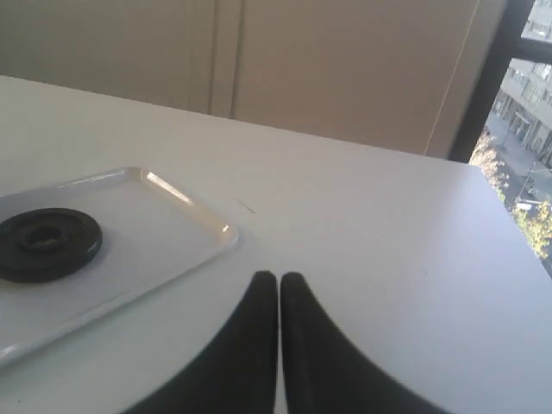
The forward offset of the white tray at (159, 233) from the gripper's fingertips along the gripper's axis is 28.4 centimeters.
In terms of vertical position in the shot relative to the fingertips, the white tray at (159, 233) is further up.
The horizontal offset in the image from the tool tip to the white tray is 11.2 centimeters left.
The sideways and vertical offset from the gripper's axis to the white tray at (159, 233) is 11.2 centimeters left and 11.6 centimeters down.
